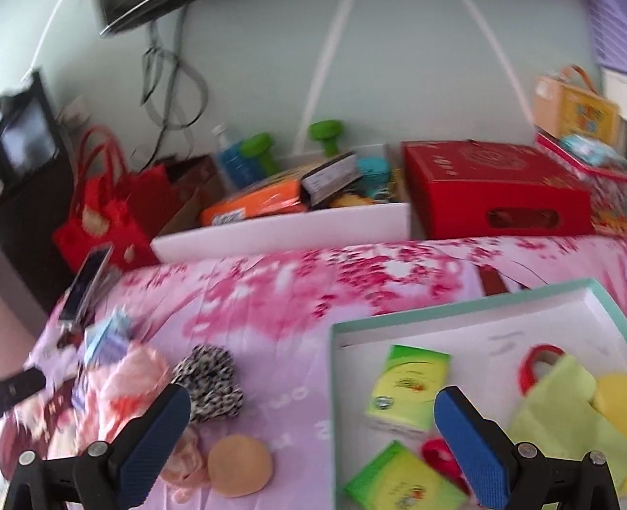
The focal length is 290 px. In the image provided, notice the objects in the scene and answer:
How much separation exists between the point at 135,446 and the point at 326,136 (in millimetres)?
599

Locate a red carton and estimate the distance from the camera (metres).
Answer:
(491, 192), 0.387 metres

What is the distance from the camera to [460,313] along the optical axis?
0.765ft

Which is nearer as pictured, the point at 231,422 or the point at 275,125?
the point at 231,422

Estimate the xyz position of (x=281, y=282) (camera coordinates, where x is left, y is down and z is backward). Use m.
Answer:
(0.037, 0.032, -0.344)

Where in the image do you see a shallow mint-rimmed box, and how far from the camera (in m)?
(485, 302), 0.228 m

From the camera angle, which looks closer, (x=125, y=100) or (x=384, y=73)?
(x=384, y=73)

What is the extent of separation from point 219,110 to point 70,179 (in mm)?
431

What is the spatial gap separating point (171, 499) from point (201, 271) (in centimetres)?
30.5

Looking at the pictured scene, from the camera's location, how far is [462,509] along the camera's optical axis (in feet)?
0.381

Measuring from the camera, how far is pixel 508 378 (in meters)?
0.186

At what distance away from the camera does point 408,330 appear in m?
0.242

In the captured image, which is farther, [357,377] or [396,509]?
[357,377]

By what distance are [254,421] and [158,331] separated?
18.4 centimetres

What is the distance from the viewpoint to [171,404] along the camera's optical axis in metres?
0.081

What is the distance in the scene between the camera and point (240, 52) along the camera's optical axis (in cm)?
53.3

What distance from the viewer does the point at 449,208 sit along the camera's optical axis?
406 millimetres

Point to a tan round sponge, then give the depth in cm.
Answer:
[239,464], 16.2 cm

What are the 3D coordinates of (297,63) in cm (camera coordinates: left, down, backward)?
(3.3, -42.0, -54.4)

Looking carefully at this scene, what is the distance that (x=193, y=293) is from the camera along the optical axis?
36.1 centimetres
